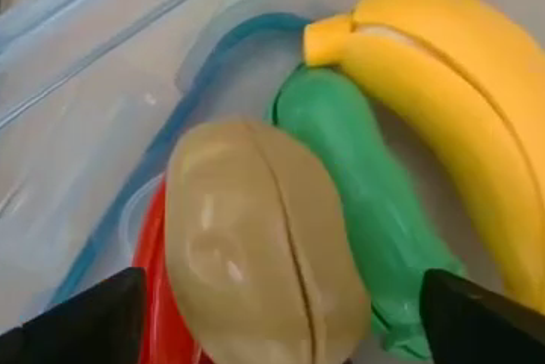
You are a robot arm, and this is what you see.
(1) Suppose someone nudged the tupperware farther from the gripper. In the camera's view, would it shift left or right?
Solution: left
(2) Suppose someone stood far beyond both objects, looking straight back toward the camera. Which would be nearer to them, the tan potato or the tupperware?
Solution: the tupperware
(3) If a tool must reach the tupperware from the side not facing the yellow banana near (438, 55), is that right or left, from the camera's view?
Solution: left
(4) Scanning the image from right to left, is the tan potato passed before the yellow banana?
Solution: no
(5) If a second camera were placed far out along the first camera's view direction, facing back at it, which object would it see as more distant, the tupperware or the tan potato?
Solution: the tan potato
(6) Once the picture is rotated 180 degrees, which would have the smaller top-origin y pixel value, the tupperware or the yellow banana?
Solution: the tupperware
